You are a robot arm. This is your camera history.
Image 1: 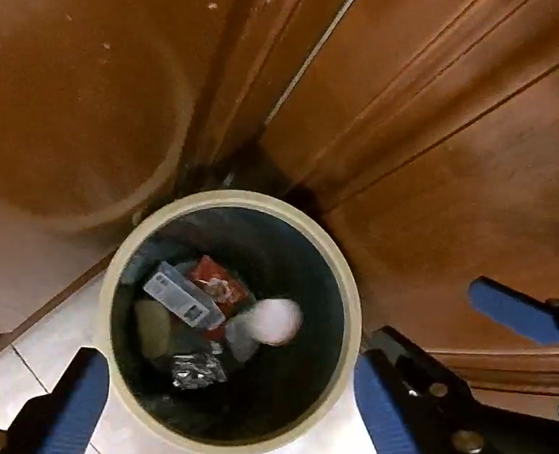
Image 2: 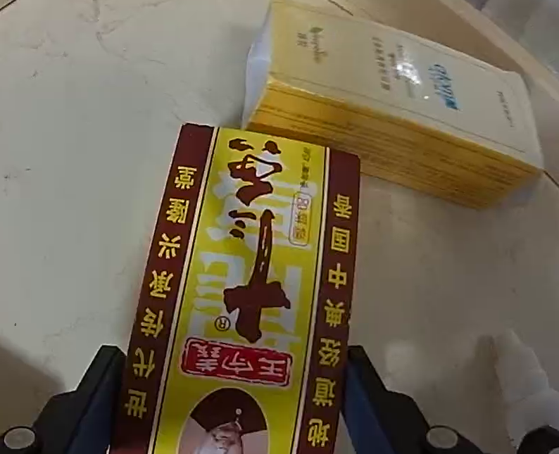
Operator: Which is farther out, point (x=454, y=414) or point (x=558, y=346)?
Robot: My answer is point (x=558, y=346).
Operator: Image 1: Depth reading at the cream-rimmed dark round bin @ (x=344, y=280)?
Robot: Estimated at 0.367 meters.
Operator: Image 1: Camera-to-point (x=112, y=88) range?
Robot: It's about 0.148 meters away.
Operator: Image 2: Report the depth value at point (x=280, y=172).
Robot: Approximately 0.132 meters.
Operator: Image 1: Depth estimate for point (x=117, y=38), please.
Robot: Close to 0.120 meters.
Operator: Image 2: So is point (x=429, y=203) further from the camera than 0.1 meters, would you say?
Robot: yes
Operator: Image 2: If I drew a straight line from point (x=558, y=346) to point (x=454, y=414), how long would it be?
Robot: Somewhere around 0.075 meters.
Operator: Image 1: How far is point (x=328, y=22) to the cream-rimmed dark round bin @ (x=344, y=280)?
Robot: About 0.214 meters.
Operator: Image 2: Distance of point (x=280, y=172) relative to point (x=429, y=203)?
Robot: Roughly 0.081 meters in a straight line.
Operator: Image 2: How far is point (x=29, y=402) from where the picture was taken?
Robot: I'd estimate 0.121 meters.
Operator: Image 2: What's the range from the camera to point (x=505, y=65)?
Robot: 0.191 meters or so.
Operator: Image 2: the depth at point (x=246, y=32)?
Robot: Point (x=246, y=32) sits about 0.205 meters away.
